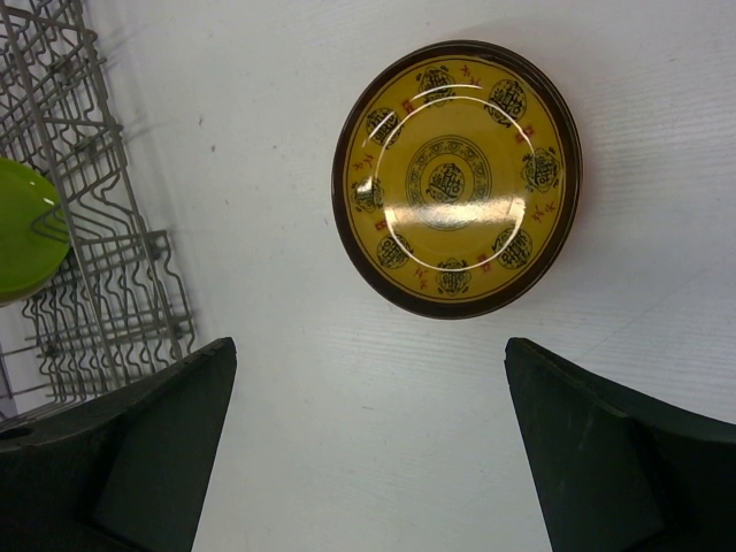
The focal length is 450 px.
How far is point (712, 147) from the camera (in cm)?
21.3
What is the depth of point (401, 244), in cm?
28.1
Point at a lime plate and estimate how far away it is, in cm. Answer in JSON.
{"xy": [23, 230], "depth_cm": 49.5}
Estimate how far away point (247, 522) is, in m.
0.46
